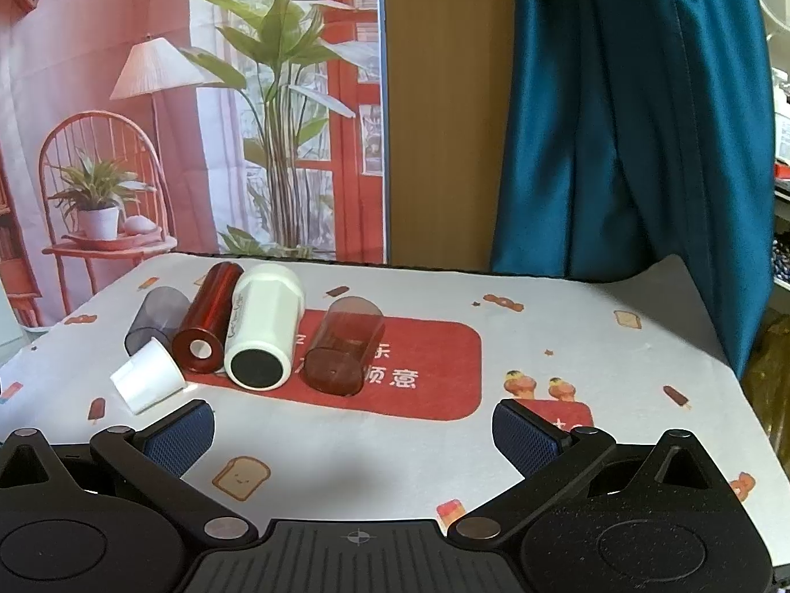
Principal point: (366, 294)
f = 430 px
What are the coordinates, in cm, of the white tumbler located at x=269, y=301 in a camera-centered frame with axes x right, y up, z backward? [-8.9, 0.1, -45.5]
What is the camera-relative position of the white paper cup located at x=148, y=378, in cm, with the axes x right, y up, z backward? [-20.7, -7.8, -39.5]
